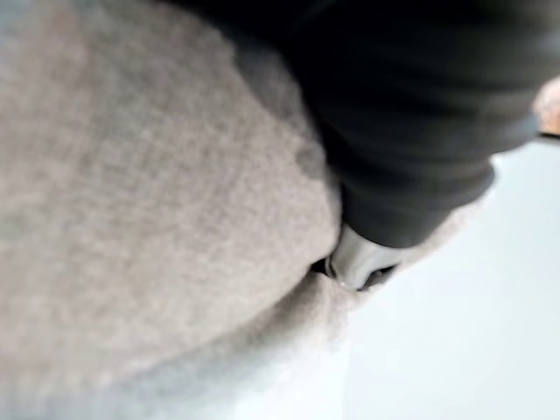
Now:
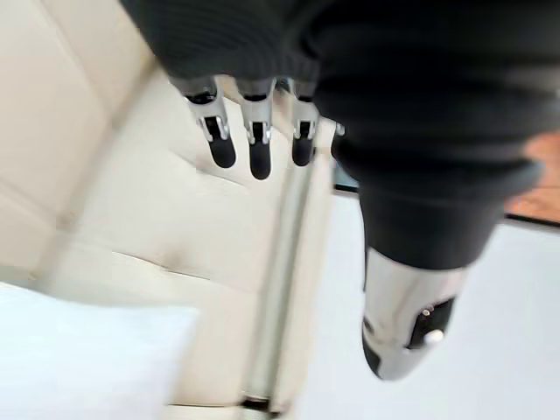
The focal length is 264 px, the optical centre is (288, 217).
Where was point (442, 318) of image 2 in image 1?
on the gripper
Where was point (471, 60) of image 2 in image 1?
on the gripper
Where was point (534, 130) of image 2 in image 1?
on the gripper
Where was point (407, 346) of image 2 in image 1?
on the gripper
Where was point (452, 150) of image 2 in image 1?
on the gripper
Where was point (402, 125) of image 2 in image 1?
on the gripper
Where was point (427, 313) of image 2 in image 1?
on the gripper
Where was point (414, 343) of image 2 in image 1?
on the gripper
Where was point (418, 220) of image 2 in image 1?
on the gripper
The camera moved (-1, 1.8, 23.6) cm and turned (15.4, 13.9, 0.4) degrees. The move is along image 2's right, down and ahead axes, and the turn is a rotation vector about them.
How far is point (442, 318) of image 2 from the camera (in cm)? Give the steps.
Same point in image 1: it moves with the camera, so can't triangulate
Depth by eye: about 7.2 cm
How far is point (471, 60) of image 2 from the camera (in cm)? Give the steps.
Same point in image 1: it moves with the camera, so can't triangulate
Depth by eye: about 4.3 cm
